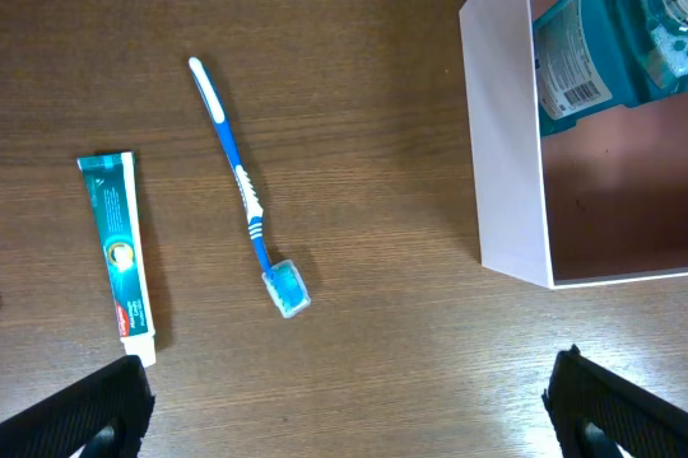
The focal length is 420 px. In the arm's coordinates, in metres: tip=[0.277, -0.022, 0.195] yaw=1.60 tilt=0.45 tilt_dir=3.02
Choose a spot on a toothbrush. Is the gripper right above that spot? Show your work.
Toothbrush: pixel (282, 277)
Where the gripper would land: (330, 271)
Offset right in the picture ~ -0.034 m
Offset up in the picture ~ -0.003 m
Picture right, in the arm's axes = (cos(yaw), sin(yaw)) = (cos(1.60), sin(1.60)) = (-0.029, 1.000)
Picture up, in the arm's axes = (-sin(yaw), cos(yaw)) = (-1.000, -0.029)
Move = offset right * picture right + offset up * picture up = -0.034 * (-0.029, 1.000) + (-0.003) * (-1.000, -0.029) = (0.004, -0.034) m
Target = tip + move = (0.277, -0.022) + (0.004, -0.034) = (0.281, -0.056) m
Length of the move = sqrt(0.004**2 + (-0.034)**2) = 0.034 m
Lined up (within 0.02 m)? 0.034 >= 0.02, so no
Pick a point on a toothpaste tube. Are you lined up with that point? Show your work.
Toothpaste tube: pixel (106, 169)
Where the gripper would land: (330, 271)
Offset right in the picture ~ -0.152 m
Offset up in the picture ~ 0.070 m
Picture right, in the arm's axes = (cos(yaw), sin(yaw)) = (cos(1.60), sin(1.60)) = (-0.029, 1.000)
Picture up, in the arm's axes = (-sin(yaw), cos(yaw)) = (-1.000, -0.029)
Move = offset right * picture right + offset up * picture up = -0.152 * (-0.029, 1.000) + 0.070 * (-1.000, -0.029) = (-0.066, -0.154) m
Target = tip + move = (0.277, -0.022) + (-0.066, -0.154) = (0.211, -0.176) m
Length of the move = sqrt((-0.066)**2 + (-0.154)**2) = 0.168 m
Lined up (within 0.02 m)? 0.168 >= 0.02, so no
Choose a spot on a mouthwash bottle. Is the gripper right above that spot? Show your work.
Mouthwash bottle: pixel (624, 50)
Where the gripper would land: (330, 271)
Offset right in the picture ~ 0.134 m
Offset up in the picture ~ 0.118 m
Picture right, in the arm's axes = (cos(yaw), sin(yaw)) = (cos(1.60), sin(1.60)) = (-0.029, 1.000)
Picture up, in the arm's axes = (-sin(yaw), cos(yaw)) = (-1.000, -0.029)
Move = offset right * picture right + offset up * picture up = 0.134 * (-0.029, 1.000) + 0.118 * (-1.000, -0.029) = (-0.122, 0.131) m
Target = tip + move = (0.277, -0.022) + (-0.122, 0.131) = (0.155, 0.109) m
Length of the move = sqrt((-0.122)**2 + 0.131**2) = 0.179 m
Lined up (within 0.02 m)? 0.179 >= 0.02, so no
